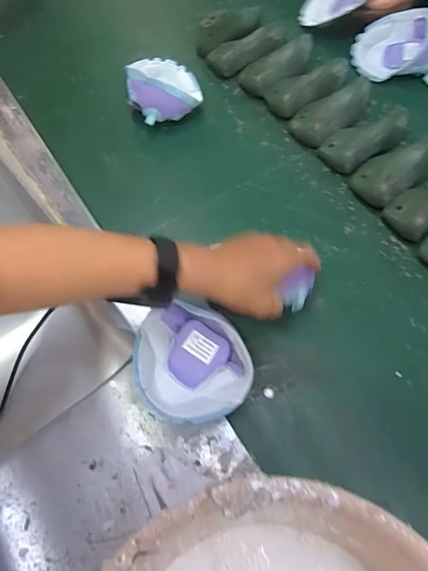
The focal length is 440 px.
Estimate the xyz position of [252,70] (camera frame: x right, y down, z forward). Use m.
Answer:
(0.066, -0.372, 0.742)

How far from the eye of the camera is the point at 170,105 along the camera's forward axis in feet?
2.253

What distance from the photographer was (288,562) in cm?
40.3

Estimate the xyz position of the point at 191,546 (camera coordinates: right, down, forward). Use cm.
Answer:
(-2.0, 22.3, 40.0)

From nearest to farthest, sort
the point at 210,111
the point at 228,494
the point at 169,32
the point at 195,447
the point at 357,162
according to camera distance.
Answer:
1. the point at 228,494
2. the point at 195,447
3. the point at 357,162
4. the point at 210,111
5. the point at 169,32

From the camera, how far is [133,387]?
1.643 feet

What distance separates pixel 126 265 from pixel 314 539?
28.7 cm

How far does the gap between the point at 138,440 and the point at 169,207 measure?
13.14 inches

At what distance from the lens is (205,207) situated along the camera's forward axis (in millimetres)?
650

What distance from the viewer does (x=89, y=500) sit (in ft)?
1.498

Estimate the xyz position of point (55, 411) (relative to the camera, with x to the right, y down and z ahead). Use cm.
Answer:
(-17.2, 13.4, 48.1)

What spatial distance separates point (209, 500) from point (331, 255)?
374 mm

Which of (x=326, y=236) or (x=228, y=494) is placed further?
(x=326, y=236)

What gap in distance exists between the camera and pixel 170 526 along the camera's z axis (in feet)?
1.131

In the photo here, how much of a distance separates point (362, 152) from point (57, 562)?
626mm

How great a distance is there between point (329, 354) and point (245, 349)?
12.6cm

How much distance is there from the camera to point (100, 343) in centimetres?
50.3

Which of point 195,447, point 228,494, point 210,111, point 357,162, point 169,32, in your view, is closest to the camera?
point 228,494

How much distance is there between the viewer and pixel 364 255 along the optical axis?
0.612m

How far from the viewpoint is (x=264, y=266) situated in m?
0.445

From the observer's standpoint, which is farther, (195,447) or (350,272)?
(350,272)

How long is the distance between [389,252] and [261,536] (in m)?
0.389

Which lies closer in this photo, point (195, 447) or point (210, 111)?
point (195, 447)
